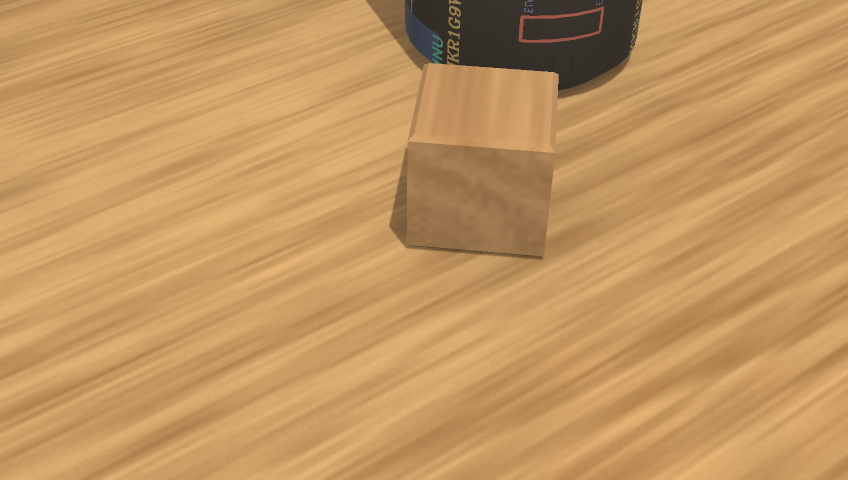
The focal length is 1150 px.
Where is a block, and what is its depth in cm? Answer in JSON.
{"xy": [481, 159], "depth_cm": 26.1}
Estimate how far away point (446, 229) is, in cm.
27.5
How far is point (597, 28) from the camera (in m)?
0.320
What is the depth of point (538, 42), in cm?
31.7
